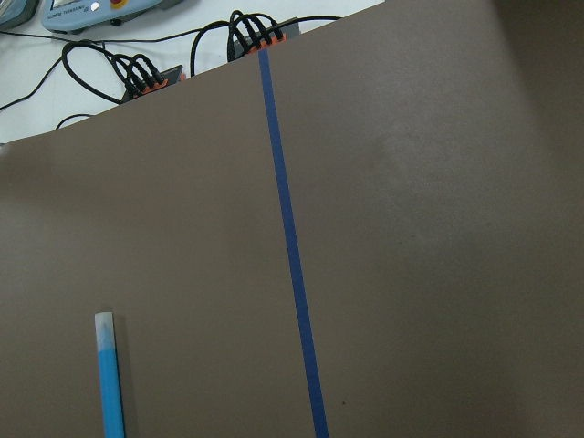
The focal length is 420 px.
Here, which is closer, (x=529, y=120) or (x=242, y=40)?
(x=529, y=120)

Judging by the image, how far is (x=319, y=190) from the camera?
377 mm

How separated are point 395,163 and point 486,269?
11.2cm

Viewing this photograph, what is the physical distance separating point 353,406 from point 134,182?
0.308m

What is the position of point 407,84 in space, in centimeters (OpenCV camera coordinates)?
(10.3, -12.0, 37.8)

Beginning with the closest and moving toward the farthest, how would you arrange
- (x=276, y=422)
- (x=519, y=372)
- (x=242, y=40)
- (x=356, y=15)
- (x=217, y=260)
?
1. (x=519, y=372)
2. (x=276, y=422)
3. (x=217, y=260)
4. (x=356, y=15)
5. (x=242, y=40)

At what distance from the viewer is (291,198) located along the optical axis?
0.383 meters

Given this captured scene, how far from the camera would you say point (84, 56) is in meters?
0.695

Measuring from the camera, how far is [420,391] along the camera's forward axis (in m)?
0.307

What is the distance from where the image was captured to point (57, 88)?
0.696m

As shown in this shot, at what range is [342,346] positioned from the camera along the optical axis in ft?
1.092

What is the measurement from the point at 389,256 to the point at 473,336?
0.084 metres

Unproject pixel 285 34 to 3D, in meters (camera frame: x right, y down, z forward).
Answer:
(-0.009, -0.229, 0.525)

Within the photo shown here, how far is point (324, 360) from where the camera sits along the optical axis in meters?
0.334

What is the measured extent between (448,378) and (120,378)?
0.937 feet

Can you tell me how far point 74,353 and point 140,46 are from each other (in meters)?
0.468

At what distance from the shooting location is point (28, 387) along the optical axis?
16.46 inches

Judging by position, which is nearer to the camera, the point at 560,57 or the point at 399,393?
the point at 399,393

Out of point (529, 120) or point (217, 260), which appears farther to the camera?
point (217, 260)

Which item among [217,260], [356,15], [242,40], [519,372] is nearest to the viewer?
[519,372]

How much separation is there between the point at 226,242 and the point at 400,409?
0.660ft

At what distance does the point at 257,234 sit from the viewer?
0.384 metres

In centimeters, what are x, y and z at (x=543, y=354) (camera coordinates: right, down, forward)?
(17.3, 9.4, 28.9)
